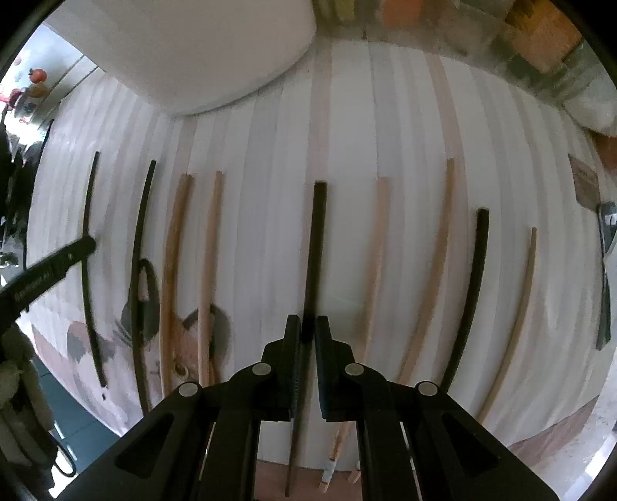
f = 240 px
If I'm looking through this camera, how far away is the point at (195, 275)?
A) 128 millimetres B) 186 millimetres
A
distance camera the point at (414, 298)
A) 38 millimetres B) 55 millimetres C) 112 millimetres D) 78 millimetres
C
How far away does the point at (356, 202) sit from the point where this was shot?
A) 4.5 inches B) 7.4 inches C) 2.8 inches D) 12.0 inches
A
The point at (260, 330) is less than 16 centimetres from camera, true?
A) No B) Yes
B
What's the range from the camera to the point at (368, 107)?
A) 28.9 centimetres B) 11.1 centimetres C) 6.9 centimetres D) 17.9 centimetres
B
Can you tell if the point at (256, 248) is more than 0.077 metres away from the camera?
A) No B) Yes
B
